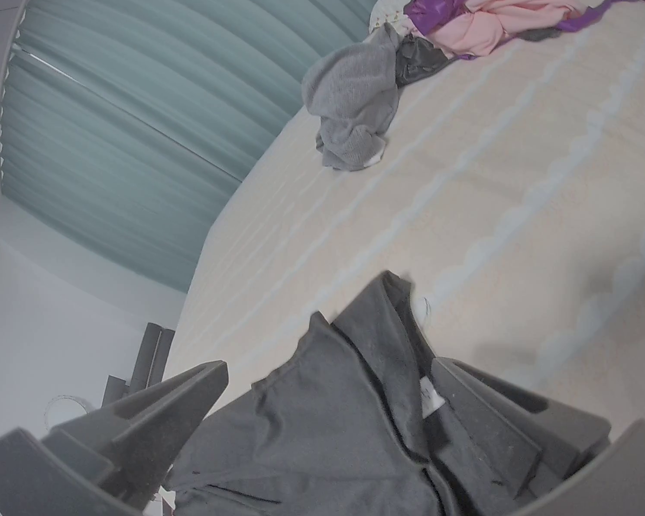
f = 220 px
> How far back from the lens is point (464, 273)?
13.7 centimeters
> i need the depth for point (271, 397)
21.0 centimeters
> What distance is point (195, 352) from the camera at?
52.7 centimeters
